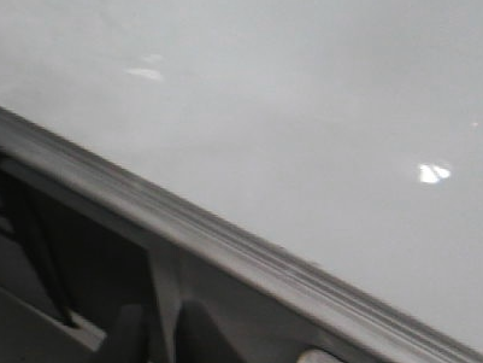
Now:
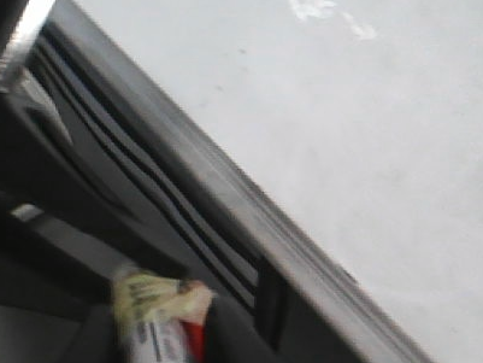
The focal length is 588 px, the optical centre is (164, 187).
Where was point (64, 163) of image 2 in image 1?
moved
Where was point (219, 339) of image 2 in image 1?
on the gripper
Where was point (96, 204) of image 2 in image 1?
moved
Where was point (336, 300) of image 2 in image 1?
out of view
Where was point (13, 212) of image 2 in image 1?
moved
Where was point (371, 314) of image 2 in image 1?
out of view
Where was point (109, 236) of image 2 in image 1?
moved
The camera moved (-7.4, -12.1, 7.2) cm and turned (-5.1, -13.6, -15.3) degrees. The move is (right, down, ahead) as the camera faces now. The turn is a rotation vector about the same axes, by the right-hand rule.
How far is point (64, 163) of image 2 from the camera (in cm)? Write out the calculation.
Match in image 1: it moved, so can't triangulate
Estimated depth ~ 15.7 cm
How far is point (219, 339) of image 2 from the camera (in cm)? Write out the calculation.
Match in image 1: it moves with the camera, so can't triangulate
Estimated depth ~ 9.7 cm
